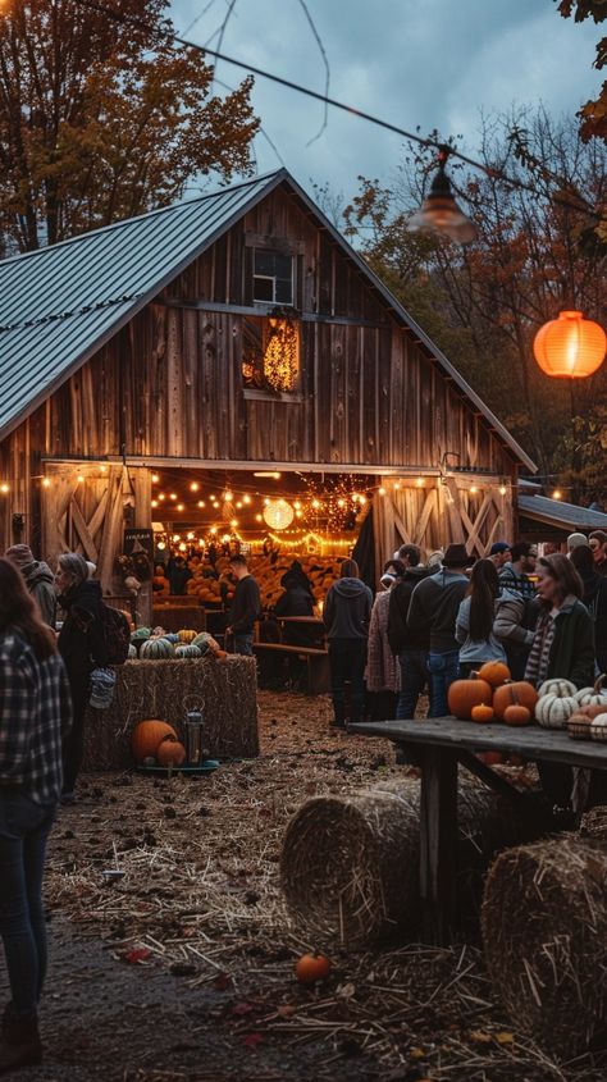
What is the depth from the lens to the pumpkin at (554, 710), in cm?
678.1
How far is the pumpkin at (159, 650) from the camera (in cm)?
1324.2
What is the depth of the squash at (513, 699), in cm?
706.2
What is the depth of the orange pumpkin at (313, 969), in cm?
628.1
